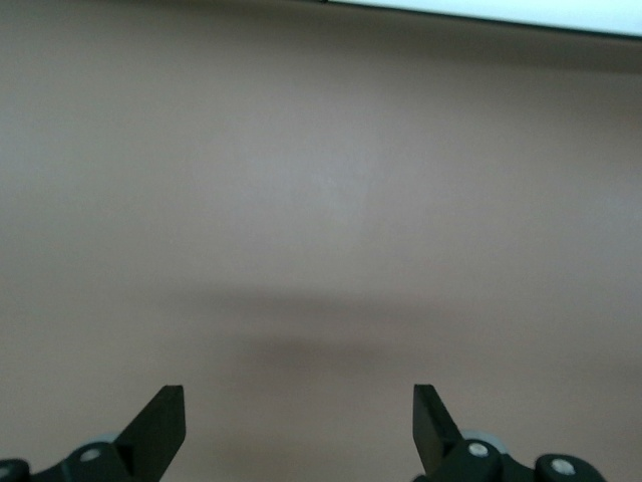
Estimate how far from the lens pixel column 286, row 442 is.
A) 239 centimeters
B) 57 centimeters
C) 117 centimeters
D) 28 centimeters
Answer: B)
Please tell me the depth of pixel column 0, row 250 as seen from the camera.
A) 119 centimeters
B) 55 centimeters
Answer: B)
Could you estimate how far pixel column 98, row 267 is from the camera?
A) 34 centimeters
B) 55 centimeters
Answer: B)
